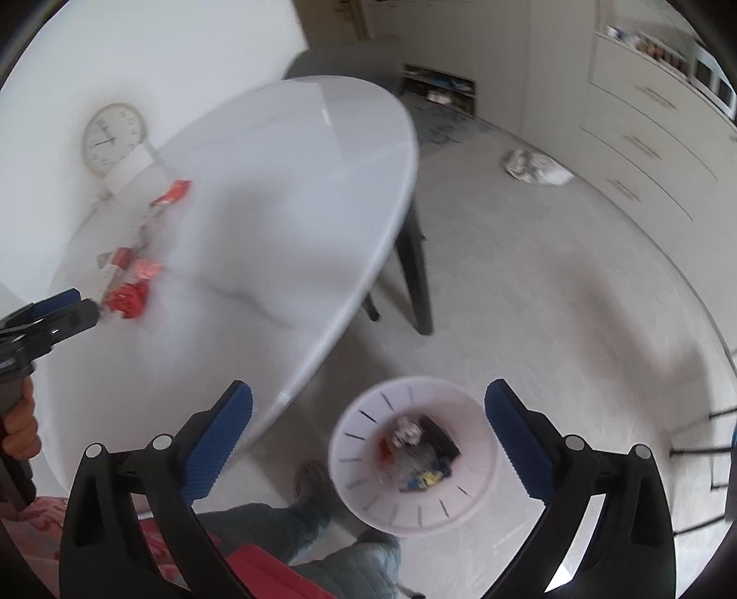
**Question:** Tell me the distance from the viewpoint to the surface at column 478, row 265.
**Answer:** Roughly 109.8 centimeters from the viewpoint.

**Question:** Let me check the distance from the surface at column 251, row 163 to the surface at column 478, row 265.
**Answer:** About 94.9 centimeters.

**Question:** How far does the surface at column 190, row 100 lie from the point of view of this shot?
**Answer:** The depth is 63.3 centimeters.

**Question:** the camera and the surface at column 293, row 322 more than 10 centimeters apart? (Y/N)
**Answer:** Y.

